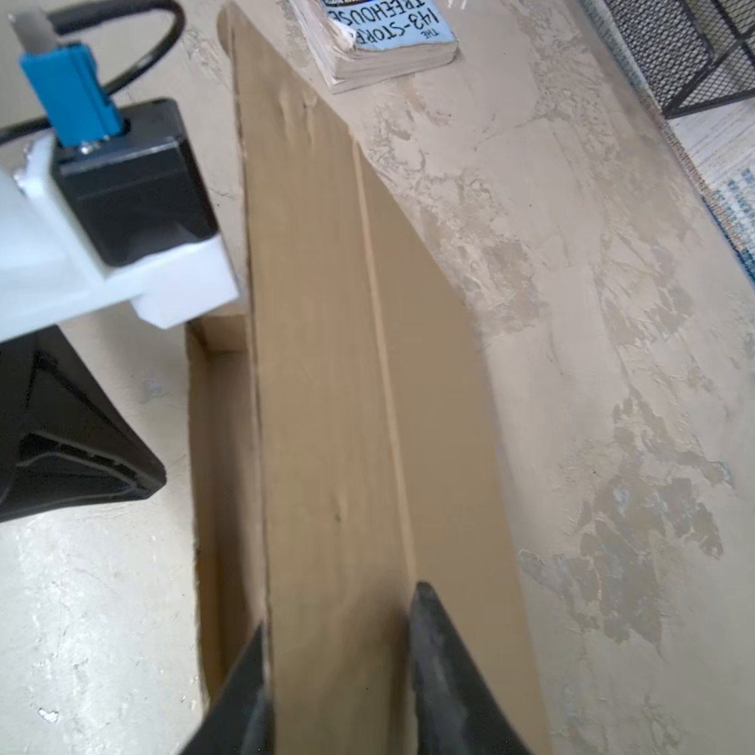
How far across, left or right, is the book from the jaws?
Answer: Right by 3.1 centimeters
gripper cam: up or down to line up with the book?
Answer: Up
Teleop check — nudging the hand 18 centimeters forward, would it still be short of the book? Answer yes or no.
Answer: Yes
